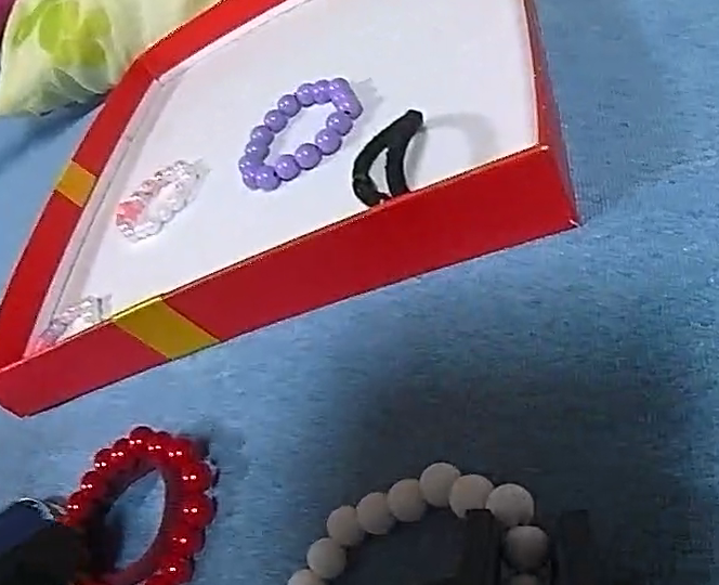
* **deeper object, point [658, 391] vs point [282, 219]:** point [282, 219]
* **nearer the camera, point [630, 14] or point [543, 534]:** point [543, 534]
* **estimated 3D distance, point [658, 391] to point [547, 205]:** 2.3 in
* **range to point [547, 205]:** 6.6 in
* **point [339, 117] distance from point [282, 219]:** 1.8 in
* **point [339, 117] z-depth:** 9.9 in
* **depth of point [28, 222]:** 17.7 in
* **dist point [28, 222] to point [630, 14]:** 16.4 in
